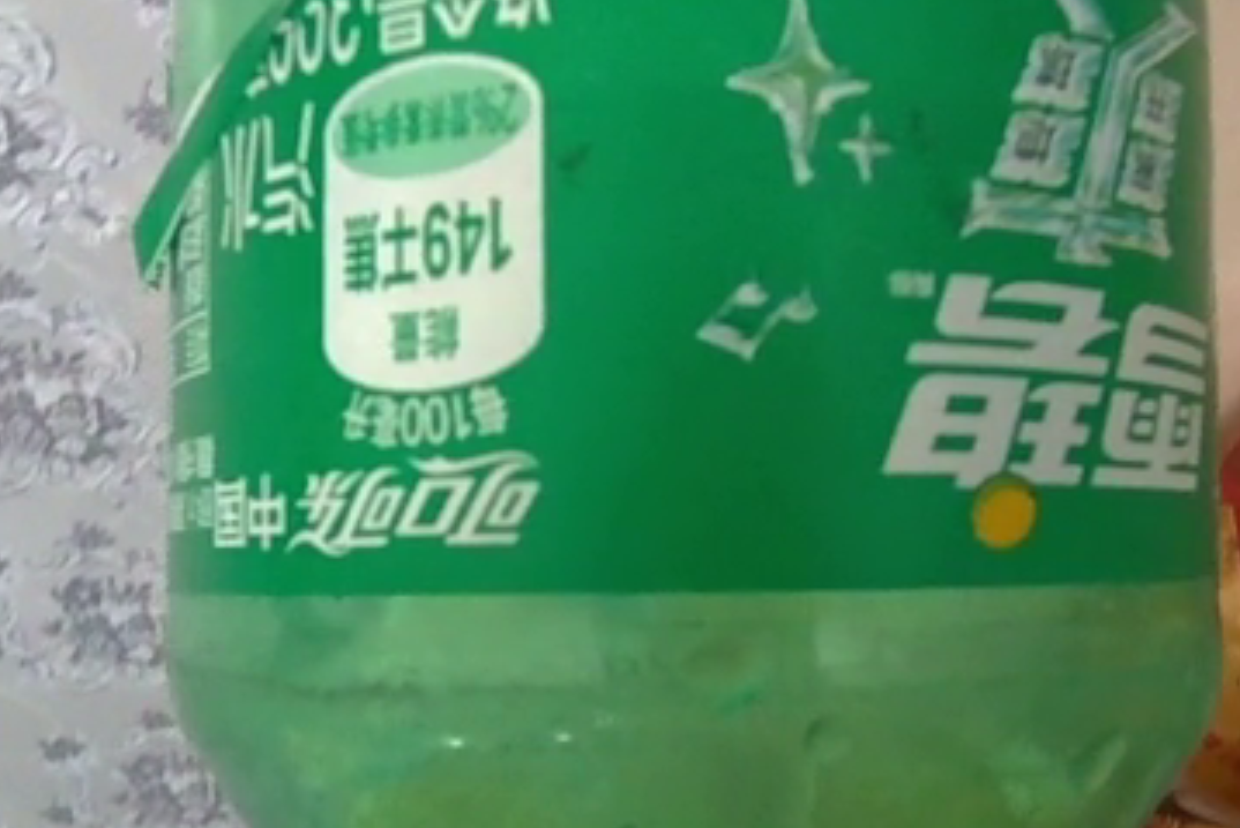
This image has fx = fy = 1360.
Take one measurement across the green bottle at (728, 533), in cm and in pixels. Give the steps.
Physical size ≈ 5.4 cm
Opposite edges: (171, 533), (1214, 533)
Apparent size = 1214 - 171 = 1043 px
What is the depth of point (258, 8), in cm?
6.5
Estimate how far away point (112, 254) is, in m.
0.35
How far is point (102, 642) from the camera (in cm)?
43.6
